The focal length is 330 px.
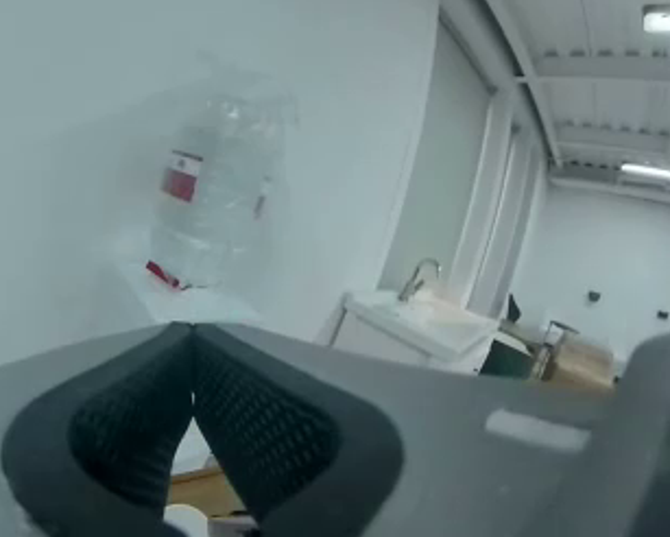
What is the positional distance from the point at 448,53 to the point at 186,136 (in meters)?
2.317

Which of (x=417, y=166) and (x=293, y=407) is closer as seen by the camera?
(x=293, y=407)

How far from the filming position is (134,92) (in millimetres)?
607

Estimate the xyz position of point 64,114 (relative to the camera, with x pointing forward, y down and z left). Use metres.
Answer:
(0.503, -0.323, 0.584)

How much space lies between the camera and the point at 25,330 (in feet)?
2.056

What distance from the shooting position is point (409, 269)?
2.466 metres

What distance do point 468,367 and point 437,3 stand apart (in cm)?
198.0

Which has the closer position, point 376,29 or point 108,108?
point 108,108

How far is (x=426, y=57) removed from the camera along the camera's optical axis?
1.630 m

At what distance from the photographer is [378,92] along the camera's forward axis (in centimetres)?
134.9

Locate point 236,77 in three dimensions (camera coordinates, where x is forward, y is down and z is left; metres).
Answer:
(0.808, -0.539, 0.248)

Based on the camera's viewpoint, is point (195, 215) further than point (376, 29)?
No

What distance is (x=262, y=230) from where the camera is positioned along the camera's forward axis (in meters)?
1.079

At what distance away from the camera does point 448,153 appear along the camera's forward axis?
249.2 cm

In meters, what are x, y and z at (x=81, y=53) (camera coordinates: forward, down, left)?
(0.473, -0.469, 0.537)

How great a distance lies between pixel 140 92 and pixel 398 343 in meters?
1.329

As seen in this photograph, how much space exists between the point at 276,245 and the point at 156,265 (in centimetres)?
51.7

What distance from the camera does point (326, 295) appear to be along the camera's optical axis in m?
1.500

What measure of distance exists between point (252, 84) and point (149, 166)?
0.344 meters

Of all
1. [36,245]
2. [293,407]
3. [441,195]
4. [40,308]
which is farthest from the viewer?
[441,195]

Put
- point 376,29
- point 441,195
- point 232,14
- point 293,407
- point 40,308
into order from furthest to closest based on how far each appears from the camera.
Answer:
point 441,195 > point 376,29 > point 232,14 > point 40,308 > point 293,407

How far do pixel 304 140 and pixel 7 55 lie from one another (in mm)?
934

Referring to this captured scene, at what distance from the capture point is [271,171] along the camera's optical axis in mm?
728
